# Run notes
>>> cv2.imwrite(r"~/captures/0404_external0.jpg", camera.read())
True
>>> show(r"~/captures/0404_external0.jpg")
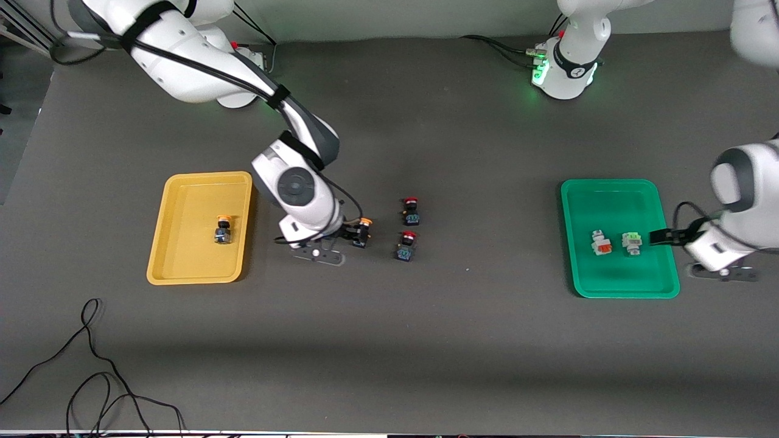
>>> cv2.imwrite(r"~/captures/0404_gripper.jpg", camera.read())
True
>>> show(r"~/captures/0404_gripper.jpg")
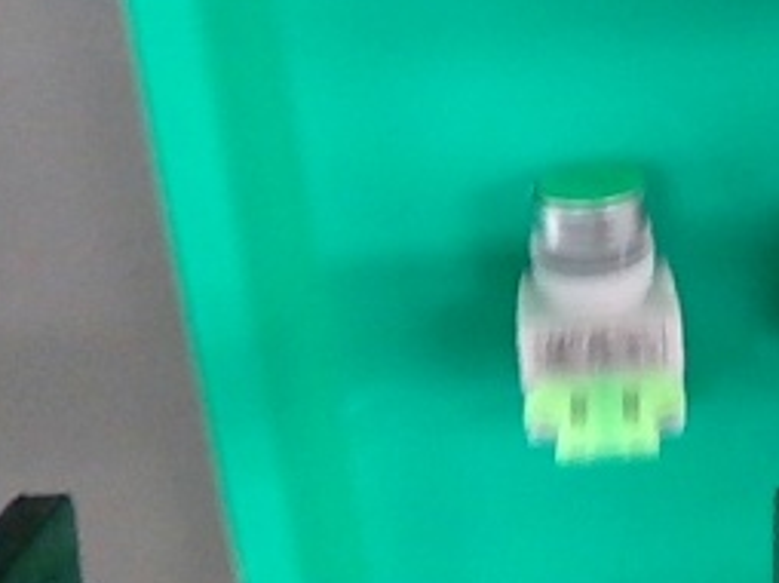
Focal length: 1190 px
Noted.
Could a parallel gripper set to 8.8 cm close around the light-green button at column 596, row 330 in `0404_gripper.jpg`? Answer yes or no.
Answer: Yes.
